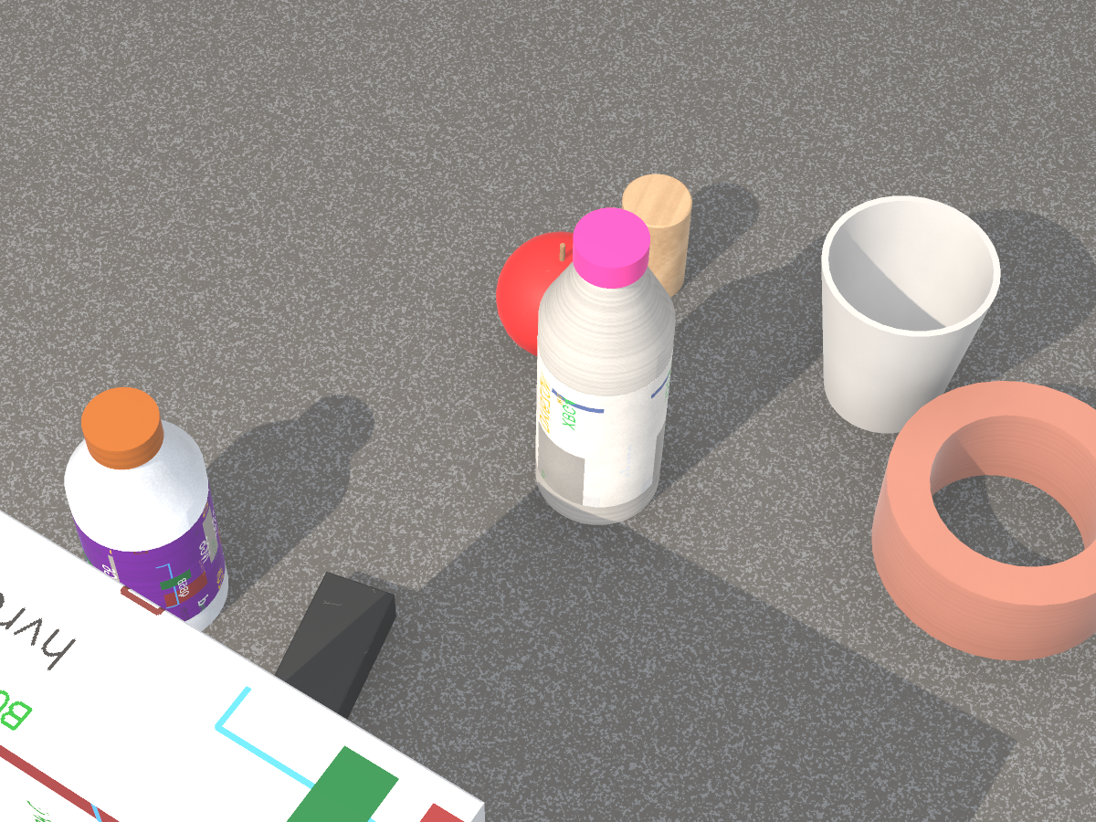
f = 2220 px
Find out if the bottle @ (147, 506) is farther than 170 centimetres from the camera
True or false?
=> False.
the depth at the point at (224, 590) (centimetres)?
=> Approximately 95.6 centimetres.
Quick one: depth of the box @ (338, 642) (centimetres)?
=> Approximately 92.7 centimetres.
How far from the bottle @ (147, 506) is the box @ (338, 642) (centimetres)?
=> Approximately 10.8 centimetres.
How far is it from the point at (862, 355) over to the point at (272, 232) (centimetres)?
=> Approximately 29.9 centimetres.
